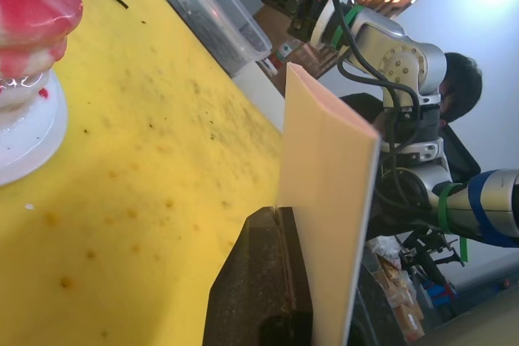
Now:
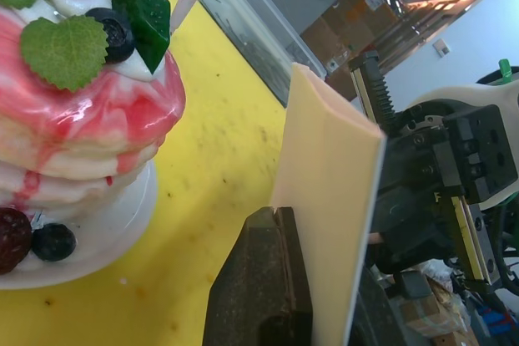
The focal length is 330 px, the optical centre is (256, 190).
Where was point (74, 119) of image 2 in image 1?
out of view
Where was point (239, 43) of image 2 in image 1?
[182, 10]
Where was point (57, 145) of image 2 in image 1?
out of view
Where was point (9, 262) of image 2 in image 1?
out of view
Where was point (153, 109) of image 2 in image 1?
[37, 4]
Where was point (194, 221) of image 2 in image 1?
[115, 160]
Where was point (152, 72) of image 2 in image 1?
out of view
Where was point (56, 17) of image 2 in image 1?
out of view
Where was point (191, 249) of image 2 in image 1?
[110, 184]
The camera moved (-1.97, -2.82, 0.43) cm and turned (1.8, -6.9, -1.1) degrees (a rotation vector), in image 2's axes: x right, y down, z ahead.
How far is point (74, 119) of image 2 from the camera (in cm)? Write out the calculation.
Match in image 1: out of view, so can't triangulate
Estimated depth ≈ 7.8 cm
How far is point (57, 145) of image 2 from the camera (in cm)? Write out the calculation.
Match in image 1: out of view, so can't triangulate
Estimated depth ≈ 8.2 cm
